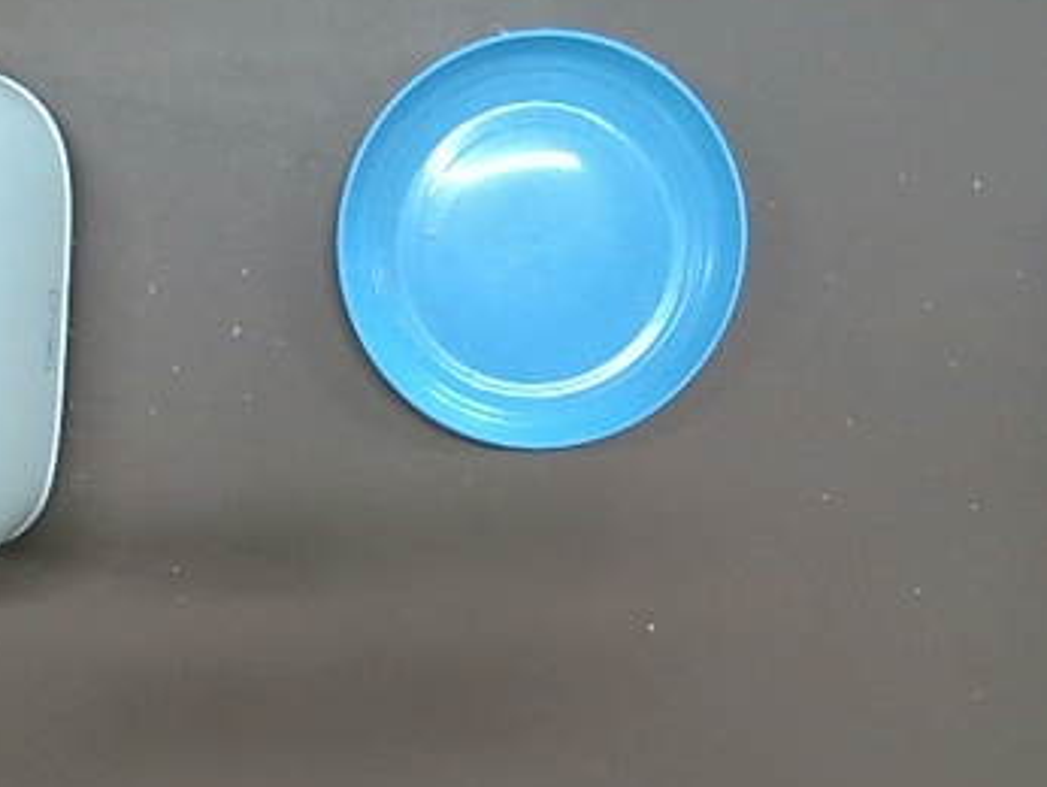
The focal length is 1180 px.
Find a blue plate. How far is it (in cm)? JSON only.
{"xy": [540, 222], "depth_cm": 58.1}
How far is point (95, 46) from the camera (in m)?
0.561
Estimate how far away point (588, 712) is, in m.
0.645
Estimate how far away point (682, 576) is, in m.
0.631
